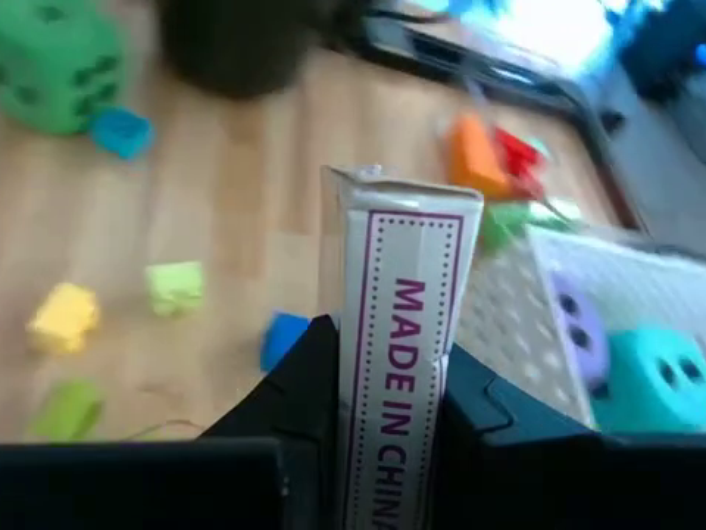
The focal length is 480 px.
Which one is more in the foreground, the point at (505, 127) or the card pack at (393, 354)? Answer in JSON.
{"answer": "card pack at (393, 354)"}
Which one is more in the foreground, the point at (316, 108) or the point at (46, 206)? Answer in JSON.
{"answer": "point at (46, 206)"}
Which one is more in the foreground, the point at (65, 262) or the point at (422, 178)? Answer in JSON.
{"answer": "point at (65, 262)"}
